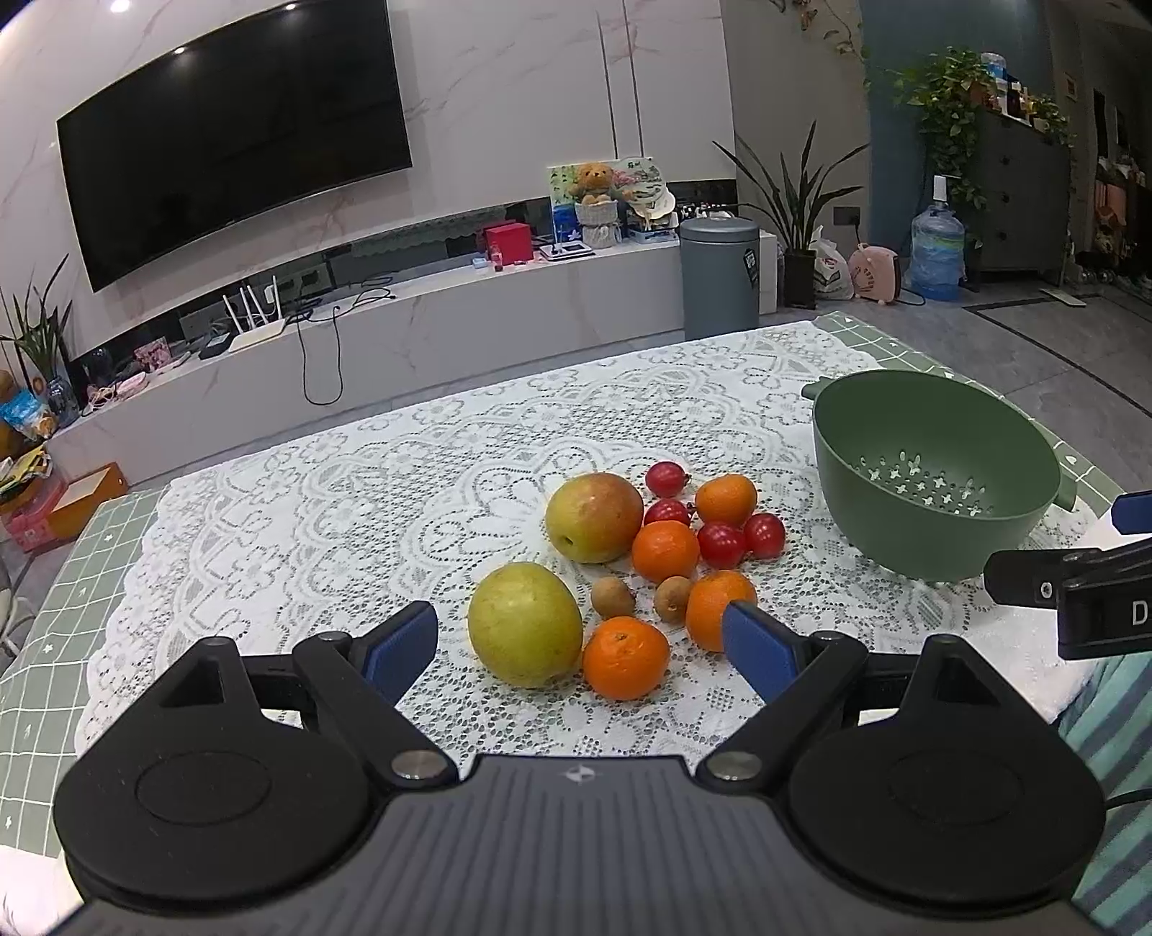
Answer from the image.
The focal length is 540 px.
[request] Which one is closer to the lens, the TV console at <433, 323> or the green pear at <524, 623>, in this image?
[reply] It looks like the green pear is nearer.
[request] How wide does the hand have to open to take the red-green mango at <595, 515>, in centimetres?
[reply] 6.6 cm wide.
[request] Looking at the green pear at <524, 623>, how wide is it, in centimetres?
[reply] I'd say 6.2 cm.
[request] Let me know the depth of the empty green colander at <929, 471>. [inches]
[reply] Close to 15.9 in.
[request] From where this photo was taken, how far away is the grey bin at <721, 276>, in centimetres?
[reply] Close to 150.6 cm.
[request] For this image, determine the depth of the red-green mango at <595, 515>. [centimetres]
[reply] 34.7 cm or so.
